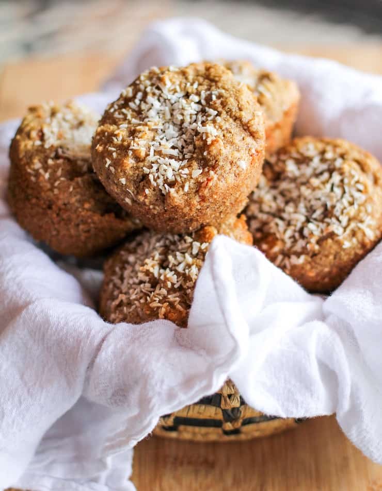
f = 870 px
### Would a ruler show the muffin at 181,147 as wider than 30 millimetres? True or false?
true

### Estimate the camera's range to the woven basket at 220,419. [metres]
0.376 metres

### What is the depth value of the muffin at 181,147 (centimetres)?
36.7 centimetres

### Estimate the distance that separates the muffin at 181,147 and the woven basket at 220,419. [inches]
4.7 inches

